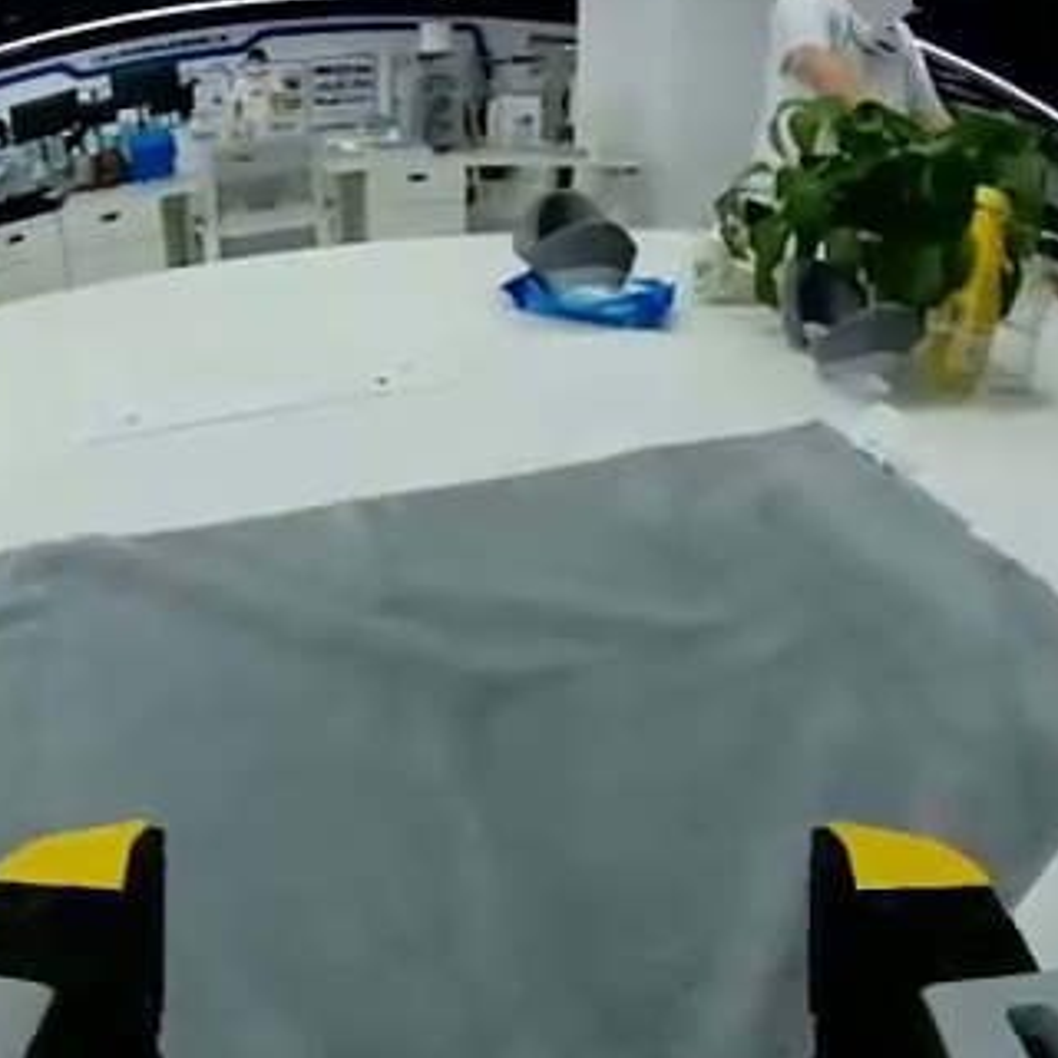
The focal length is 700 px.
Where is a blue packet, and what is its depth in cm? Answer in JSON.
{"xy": [639, 305], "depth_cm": 67.3}
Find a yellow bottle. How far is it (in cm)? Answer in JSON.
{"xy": [970, 315], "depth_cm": 54.7}
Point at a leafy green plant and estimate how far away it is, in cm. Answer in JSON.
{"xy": [864, 193], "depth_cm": 57.0}
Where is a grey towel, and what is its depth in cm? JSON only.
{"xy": [490, 755], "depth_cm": 24.5}
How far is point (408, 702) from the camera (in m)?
0.265
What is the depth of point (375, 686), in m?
0.270
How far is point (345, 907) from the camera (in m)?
0.188
